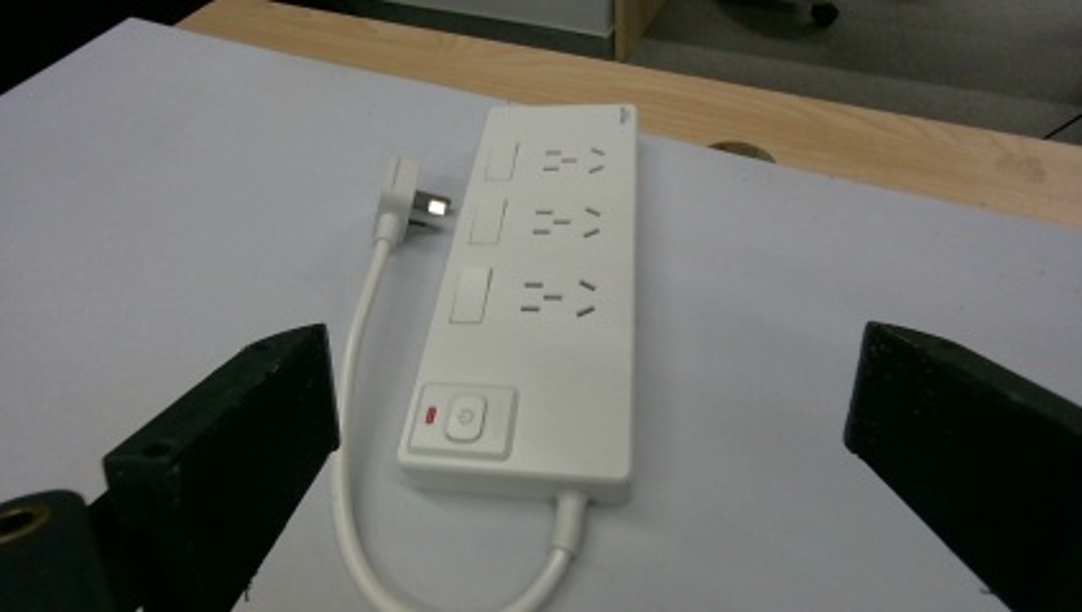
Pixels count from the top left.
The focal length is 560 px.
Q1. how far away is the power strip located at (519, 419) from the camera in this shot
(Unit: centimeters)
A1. That's 20 centimeters.

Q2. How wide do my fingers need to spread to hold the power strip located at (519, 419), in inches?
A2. roughly 3 inches

